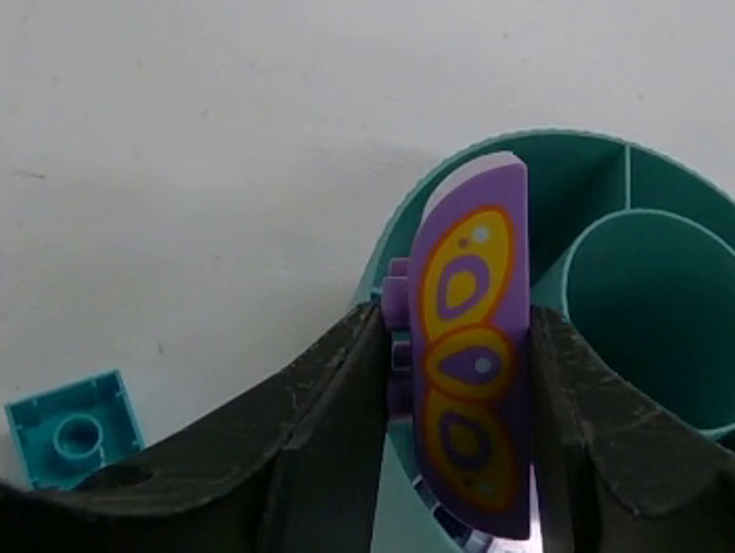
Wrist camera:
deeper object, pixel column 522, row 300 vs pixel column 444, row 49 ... pixel column 444, row 49
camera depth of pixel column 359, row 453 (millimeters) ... 124
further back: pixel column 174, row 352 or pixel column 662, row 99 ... pixel column 662, row 99
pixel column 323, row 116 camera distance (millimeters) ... 351
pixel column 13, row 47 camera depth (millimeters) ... 333
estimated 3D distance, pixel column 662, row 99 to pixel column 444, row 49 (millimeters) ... 119
